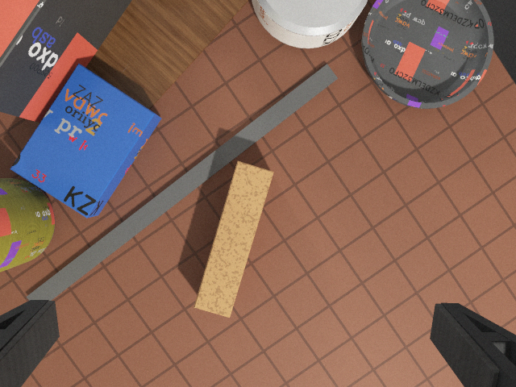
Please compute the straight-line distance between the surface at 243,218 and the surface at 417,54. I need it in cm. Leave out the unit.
18.5
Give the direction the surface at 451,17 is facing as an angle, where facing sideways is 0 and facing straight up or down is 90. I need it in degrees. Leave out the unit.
90
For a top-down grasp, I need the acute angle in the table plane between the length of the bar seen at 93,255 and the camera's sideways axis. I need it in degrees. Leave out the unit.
38
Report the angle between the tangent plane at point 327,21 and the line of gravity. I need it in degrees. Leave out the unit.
89
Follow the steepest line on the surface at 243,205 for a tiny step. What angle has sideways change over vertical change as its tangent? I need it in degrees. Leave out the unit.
90
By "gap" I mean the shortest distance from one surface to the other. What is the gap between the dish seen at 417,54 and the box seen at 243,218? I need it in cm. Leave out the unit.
10.2
